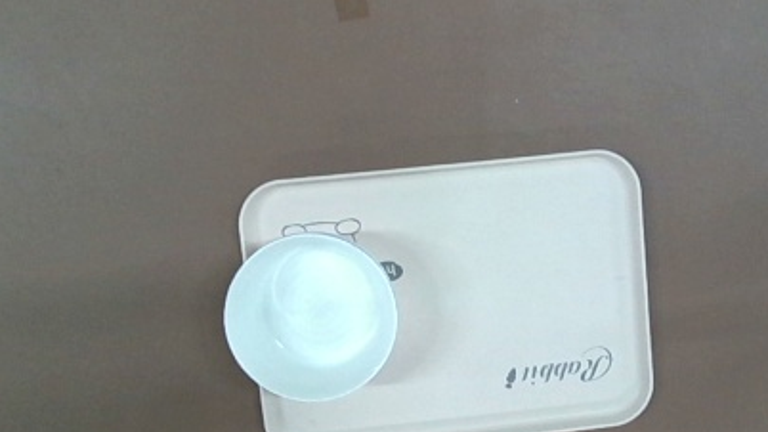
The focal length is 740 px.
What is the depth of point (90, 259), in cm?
55.8
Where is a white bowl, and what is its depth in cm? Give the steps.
Pixel: (310, 310)
Endpoints: (224, 317), (396, 317)
Size in pixels = 396 - 224 = 172 px
Real size ≈ 12.0 cm
Distance = focal length × real size / size in pixels = 740 × 12.0 / 172 = 51.6 cm
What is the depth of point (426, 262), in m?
0.57
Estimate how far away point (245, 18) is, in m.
0.55
